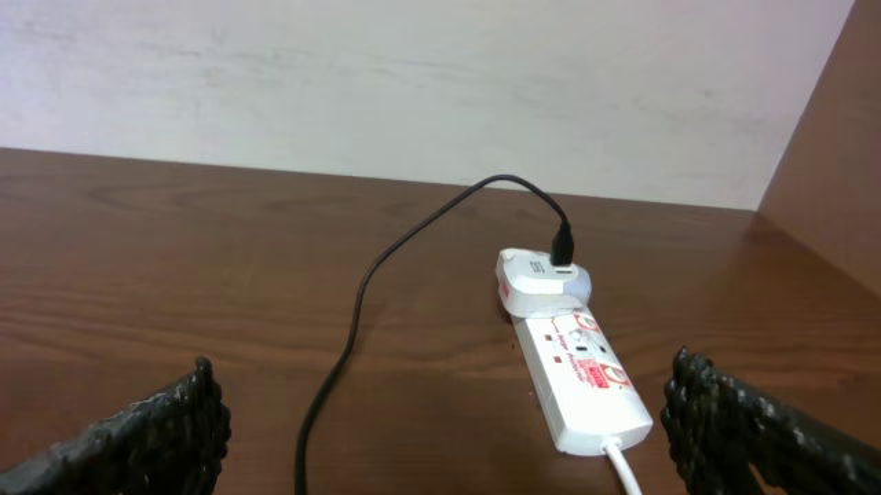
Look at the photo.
Query: How far must I push the gripper forward so the fingertips line up with the white adapter at (x=598, y=417) in cm? Digits only.
Result: 13.5
Query: To get the tool pointing straight at the white adapter at (x=598, y=417), which way do I go and by how much in cm? Digits only. Use signs: + is right and up.
Result: (+9.9, -14.0)
